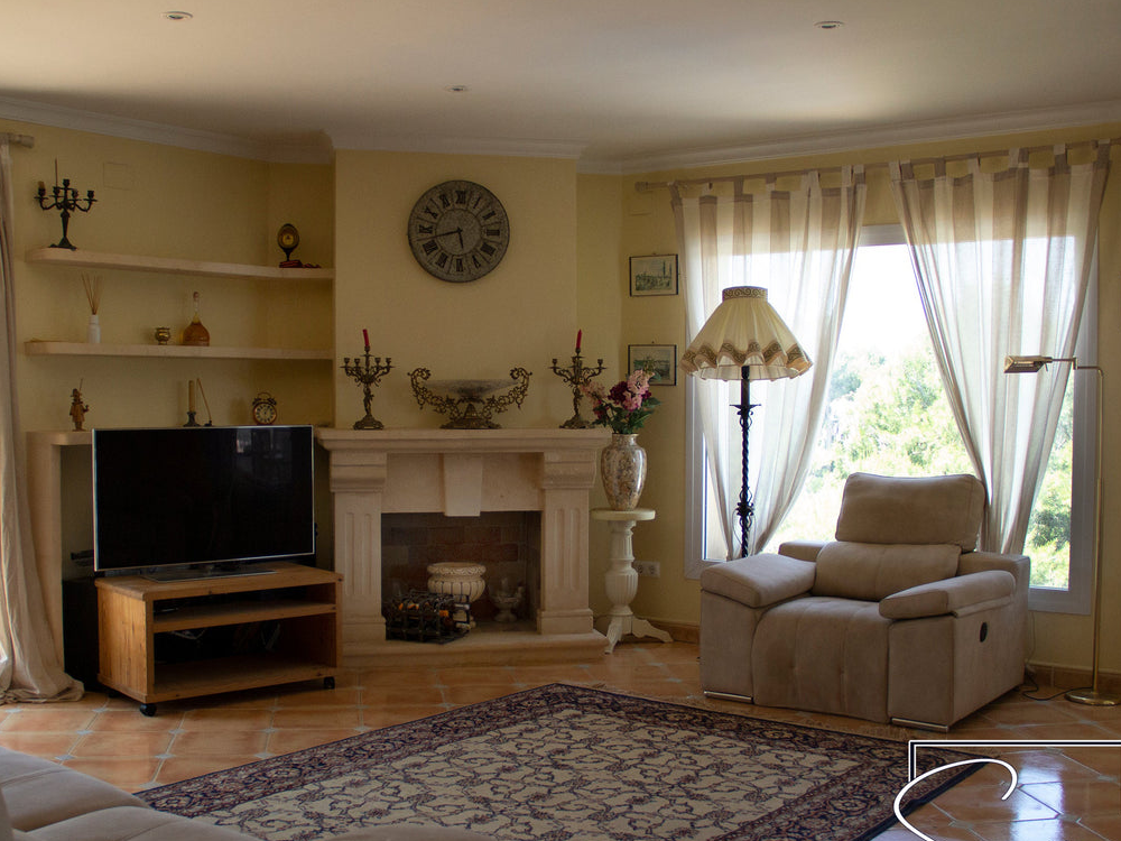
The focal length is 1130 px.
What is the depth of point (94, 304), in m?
5.203
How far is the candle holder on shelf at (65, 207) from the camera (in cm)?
503.9
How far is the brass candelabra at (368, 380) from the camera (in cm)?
549.2
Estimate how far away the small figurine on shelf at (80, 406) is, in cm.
506.6
